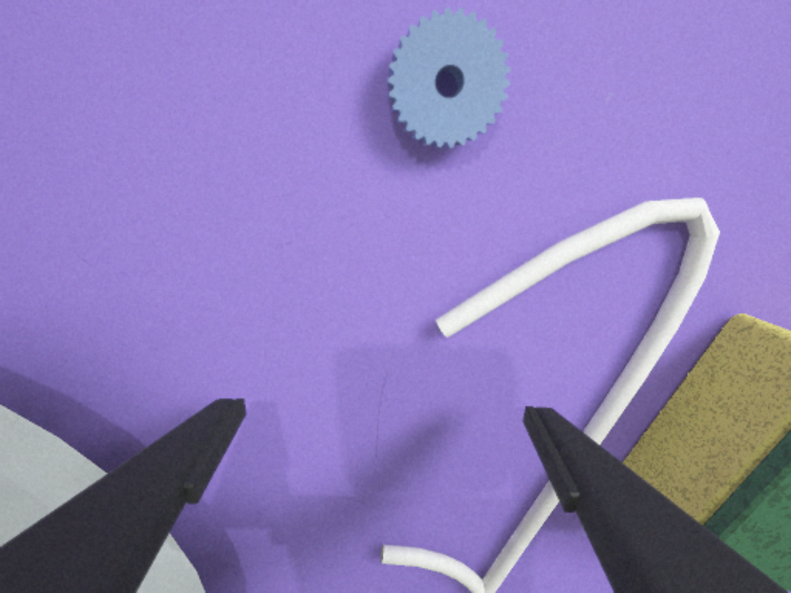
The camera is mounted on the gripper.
As shown by the wrist cam, the gripper reaches the gear in aim by moving up.
The approach depth from the fingertips to the gear is about 1.2 centimeters.
Relative to where the jaws point in the wrist view, the spot at <23, 297> is 2.7 centimeters up.
The fingertips will meet the spot at <288, 189> after a gripper-frame move of 2.5 centimeters to the left, 5.6 centimeters up and 1.9 centimeters forward.
The spot at <23, 297> has a depth from the camera of 10.7 centimeters.
From the end effector fingertips to the spot at <566, 227> it is 7.1 centimeters.
Measured against the claw, the spot at <23, 297> lies left.
